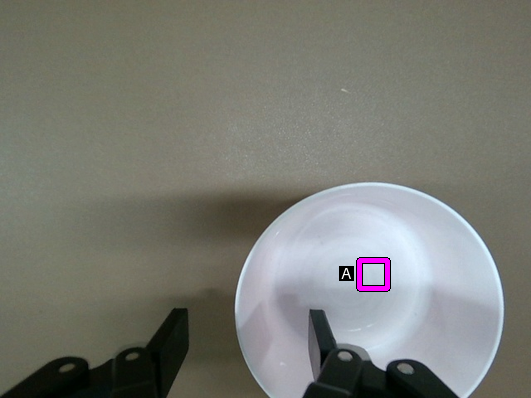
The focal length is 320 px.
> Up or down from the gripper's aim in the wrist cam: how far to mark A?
0.7 inches up.
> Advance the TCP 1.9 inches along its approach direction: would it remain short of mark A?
No.
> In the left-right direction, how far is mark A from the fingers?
2.8 inches right.
